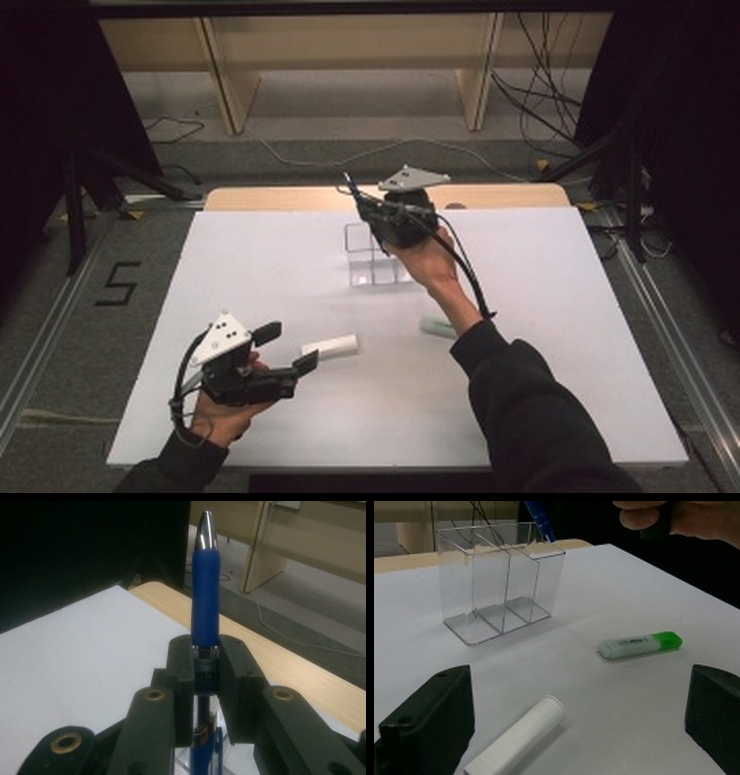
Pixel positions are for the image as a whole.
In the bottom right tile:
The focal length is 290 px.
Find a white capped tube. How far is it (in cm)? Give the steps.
Pixel: (517, 743)
Edges: (504, 734), (526, 755)
Apparent size = √((526 - 504)² + (755 - 734)²) = 30 px
Physical size ≈ 2.2 cm
Distance from the camera = focal length × physical size / apparent size = 290 × 2.2 / 30 = 21.3 cm
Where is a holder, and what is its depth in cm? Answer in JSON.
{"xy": [503, 584], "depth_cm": 28.6}
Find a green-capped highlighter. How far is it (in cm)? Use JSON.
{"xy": [641, 646], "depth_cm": 34.8}
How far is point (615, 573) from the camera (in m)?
0.544
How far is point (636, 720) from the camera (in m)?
0.271
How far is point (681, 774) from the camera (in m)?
0.235
